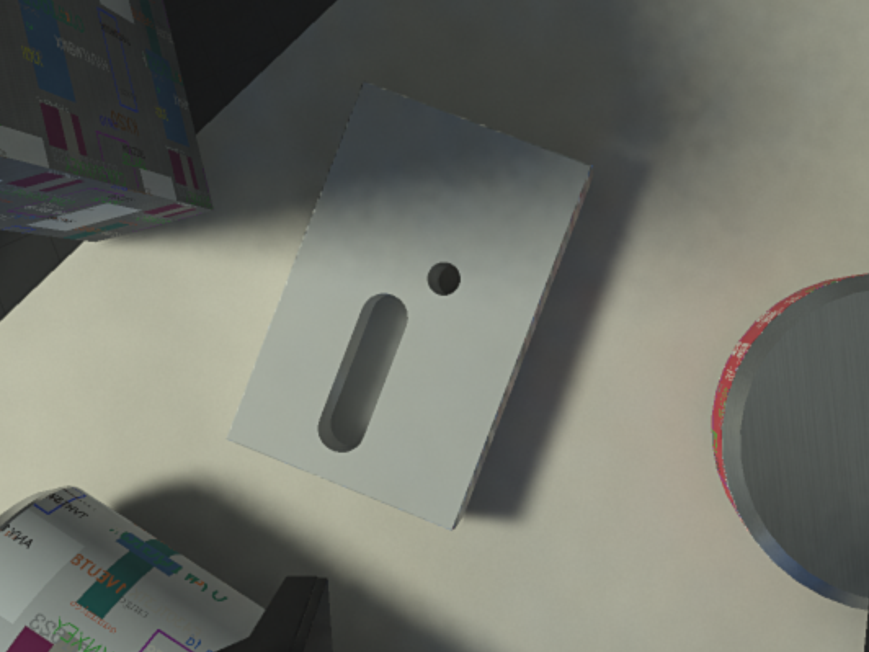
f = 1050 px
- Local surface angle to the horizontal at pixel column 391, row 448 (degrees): 0 deg
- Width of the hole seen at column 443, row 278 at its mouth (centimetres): 0.9 centimetres
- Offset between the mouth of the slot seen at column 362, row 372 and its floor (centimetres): 1.3 centimetres
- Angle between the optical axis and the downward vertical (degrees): 9 deg
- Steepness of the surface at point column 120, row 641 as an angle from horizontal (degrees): 40 deg
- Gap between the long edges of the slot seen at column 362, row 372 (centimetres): 1.3 centimetres
